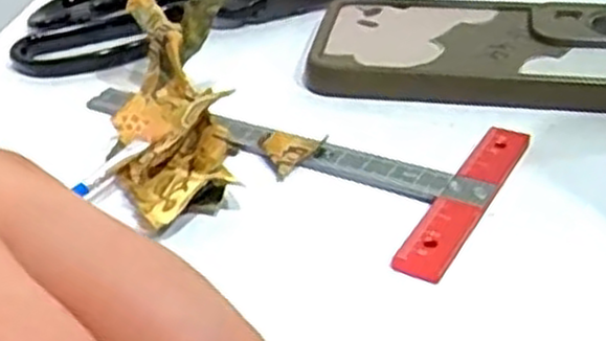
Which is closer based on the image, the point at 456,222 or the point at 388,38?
the point at 456,222

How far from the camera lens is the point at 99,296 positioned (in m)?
0.116

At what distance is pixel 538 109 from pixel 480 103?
0.022m

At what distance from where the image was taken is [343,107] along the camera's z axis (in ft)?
1.114

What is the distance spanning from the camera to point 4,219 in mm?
120

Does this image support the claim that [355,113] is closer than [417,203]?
No

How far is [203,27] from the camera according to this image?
0.313 meters

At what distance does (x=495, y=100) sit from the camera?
0.328 m

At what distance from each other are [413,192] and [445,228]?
0.026m

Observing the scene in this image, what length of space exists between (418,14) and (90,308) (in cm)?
29.5

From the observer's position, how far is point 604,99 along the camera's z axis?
32.1cm

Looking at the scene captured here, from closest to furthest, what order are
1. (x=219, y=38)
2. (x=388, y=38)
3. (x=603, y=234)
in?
(x=603, y=234) < (x=388, y=38) < (x=219, y=38)

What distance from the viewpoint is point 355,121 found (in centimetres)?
33.7

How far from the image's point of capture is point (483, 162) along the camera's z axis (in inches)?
11.41

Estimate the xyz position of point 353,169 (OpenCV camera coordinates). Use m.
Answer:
(0.017, 0.000, 0.288)

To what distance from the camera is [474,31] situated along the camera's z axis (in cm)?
36.1

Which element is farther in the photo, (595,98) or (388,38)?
(388,38)

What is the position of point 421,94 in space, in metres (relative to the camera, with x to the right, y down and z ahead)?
(0.047, -0.030, 0.333)

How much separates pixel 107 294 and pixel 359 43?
0.838ft

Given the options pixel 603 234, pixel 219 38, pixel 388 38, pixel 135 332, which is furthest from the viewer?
pixel 219 38

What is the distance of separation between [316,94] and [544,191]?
109 millimetres

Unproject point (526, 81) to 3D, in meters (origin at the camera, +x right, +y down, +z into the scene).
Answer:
(0.087, -0.035, 0.325)

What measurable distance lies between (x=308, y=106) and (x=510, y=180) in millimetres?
100
